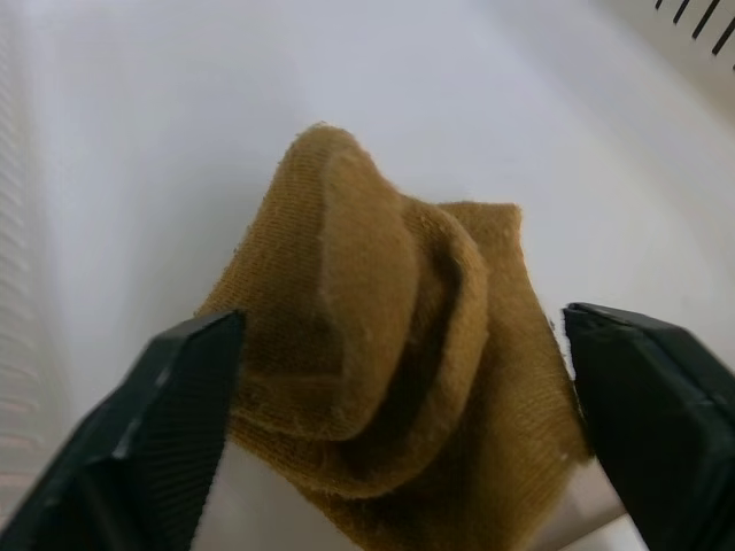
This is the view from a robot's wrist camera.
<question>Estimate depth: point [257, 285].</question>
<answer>10.2cm</answer>
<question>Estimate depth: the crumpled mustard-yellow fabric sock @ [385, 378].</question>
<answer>8.2cm</answer>
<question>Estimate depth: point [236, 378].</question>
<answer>8.9cm</answer>
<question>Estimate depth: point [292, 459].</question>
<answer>8.8cm</answer>
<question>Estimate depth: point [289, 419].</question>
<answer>8.6cm</answer>
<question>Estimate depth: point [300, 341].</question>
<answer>9.2cm</answer>
